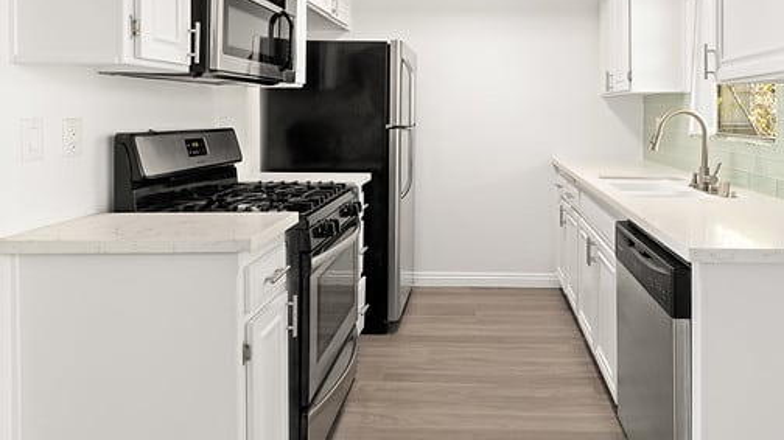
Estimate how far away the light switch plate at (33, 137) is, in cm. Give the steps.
Endpoints: (31, 117), (33, 161)
Actual size ≈ 12.4 cm
Size in the image = √((33 - 31)² + (161 - 117)²) = 44 px
Focal length ≈ 690 px
Distance = focal length × actual size / size in the image = 690 × 12.4 / 44 = 194.5 cm
